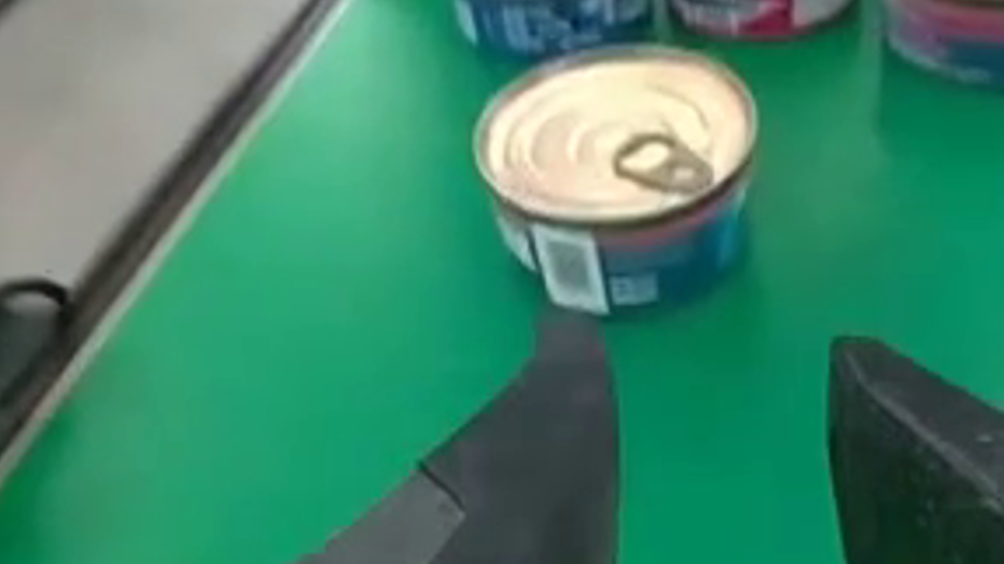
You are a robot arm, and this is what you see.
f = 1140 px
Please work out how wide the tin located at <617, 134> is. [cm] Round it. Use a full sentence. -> Measured across, the tin located at <617, 134> comes to 8 cm.
